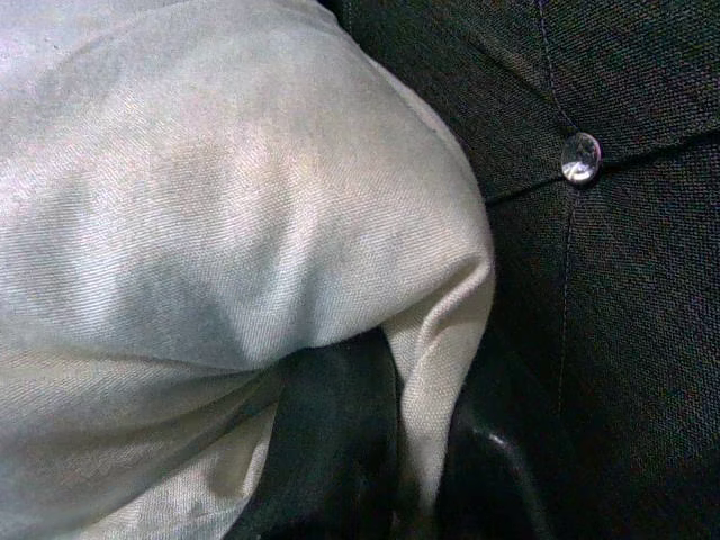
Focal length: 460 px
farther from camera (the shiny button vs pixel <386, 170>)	The shiny button.
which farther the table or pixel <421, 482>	No table in this image.
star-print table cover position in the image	Not in the image.
